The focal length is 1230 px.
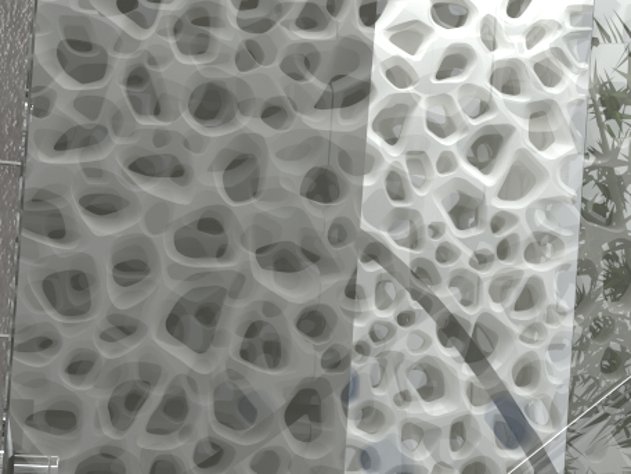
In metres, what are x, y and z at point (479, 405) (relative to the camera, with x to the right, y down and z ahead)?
(0.14, 0.15, 1.06)

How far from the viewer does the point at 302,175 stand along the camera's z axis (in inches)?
40.5

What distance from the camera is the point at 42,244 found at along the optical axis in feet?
3.19

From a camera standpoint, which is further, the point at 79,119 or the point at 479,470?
the point at 479,470

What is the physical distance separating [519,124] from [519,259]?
0.39 feet

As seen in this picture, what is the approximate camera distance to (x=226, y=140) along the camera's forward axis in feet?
3.32

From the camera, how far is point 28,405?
964 millimetres

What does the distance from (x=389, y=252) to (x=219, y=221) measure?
0.15 metres

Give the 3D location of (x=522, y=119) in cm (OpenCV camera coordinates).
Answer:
(18, -10, 108)

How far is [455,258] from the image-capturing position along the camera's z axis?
106cm

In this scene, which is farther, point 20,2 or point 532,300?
point 532,300

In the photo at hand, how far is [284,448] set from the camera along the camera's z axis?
3.32 ft

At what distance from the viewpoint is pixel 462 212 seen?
1.06m

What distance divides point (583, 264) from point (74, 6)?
49cm

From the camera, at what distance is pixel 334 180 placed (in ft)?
3.40

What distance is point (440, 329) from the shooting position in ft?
3.45

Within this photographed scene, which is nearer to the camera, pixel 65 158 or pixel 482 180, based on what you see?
pixel 65 158

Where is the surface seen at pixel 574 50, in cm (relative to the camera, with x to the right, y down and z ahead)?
(23, -17, 110)

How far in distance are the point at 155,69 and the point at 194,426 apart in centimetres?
29

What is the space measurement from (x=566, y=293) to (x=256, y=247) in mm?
284

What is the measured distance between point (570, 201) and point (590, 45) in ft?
0.47
